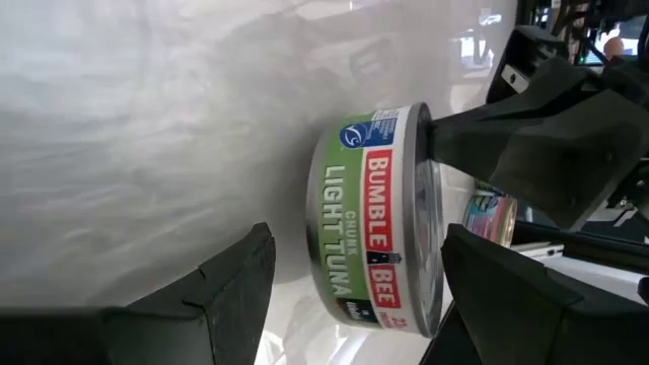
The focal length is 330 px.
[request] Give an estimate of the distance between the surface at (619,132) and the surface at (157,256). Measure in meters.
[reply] roughly 0.166m
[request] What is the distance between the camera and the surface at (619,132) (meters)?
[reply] 0.125m or so.
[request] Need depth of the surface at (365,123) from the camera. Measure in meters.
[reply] Around 0.113m.
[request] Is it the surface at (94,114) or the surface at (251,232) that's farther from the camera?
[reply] The surface at (251,232), by depth.
